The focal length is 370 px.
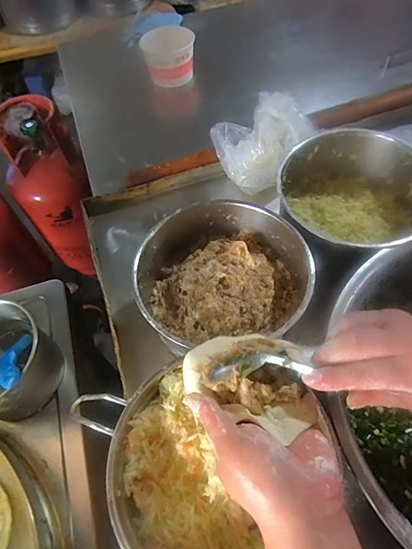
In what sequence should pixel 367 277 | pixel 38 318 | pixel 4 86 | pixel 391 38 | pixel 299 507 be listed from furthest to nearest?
pixel 4 86
pixel 391 38
pixel 38 318
pixel 367 277
pixel 299 507

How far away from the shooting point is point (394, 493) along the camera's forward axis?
1.171 ft

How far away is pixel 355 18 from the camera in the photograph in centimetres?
100.2

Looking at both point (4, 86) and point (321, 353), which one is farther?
point (4, 86)

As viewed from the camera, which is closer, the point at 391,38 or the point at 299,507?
the point at 299,507

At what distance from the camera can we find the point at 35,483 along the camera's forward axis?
1.597 feet

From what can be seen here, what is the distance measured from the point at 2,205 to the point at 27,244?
175mm

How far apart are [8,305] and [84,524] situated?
1.045ft

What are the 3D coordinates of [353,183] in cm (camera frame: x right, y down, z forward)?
(24.4, -15.1, 61.1)

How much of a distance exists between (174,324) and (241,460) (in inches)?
10.38

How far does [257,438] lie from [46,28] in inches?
83.72

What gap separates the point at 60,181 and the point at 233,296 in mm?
861

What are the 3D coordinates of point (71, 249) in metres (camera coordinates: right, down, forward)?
(-0.472, -0.087, 1.291)

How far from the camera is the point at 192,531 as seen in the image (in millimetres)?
323

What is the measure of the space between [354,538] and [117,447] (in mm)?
203

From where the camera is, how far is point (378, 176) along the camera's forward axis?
596 mm

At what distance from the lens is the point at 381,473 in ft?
1.23

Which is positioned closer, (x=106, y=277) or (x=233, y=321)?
(x=233, y=321)

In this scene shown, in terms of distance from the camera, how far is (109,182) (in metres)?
0.67

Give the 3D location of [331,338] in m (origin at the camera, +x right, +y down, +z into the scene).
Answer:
(0.101, 0.052, 0.298)

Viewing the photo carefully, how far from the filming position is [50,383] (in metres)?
0.55

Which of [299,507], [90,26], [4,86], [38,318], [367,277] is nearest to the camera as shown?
[299,507]

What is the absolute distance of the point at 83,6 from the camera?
1722 millimetres
